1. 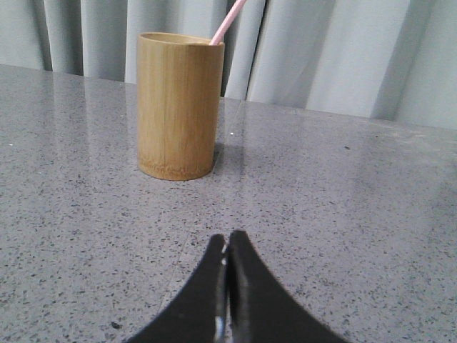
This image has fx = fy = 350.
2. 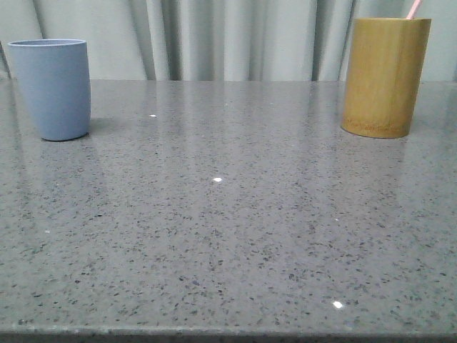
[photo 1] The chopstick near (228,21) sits 34 centimetres from the camera.
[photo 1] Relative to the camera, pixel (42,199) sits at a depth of 29 centimetres.
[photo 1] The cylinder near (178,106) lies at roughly 31 centimetres from the camera.
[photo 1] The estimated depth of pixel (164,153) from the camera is 33 centimetres.
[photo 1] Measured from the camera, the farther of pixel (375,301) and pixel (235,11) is pixel (235,11).
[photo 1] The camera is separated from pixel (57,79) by 65 centimetres.
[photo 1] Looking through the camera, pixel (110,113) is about 51 centimetres away.
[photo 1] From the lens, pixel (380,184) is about 39 centimetres away.
